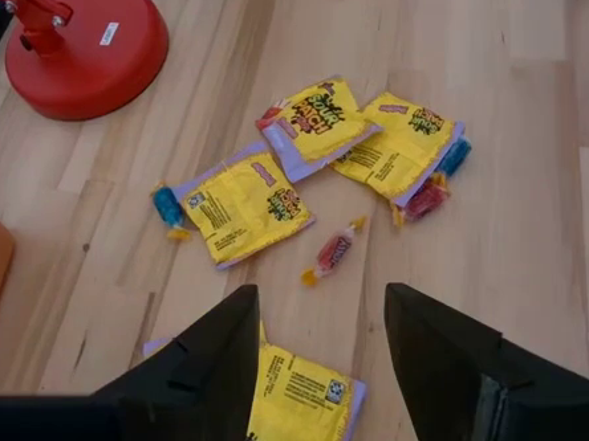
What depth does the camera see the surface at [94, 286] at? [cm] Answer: 30.8 cm
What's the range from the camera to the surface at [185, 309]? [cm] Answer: 29.5 cm
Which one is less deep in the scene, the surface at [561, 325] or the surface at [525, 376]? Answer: the surface at [525, 376]
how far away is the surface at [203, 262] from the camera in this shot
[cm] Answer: 30.7 cm
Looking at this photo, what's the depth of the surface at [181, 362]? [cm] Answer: 6.5 cm
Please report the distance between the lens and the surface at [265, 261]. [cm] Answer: 30.4 cm
